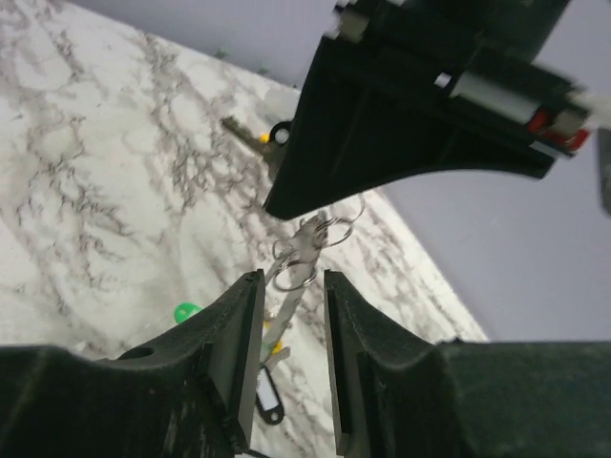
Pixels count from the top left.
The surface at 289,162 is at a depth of 17.0 centimeters.
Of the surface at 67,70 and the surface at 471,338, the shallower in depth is the surface at 67,70.
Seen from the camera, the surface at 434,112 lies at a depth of 13.8 centimeters.
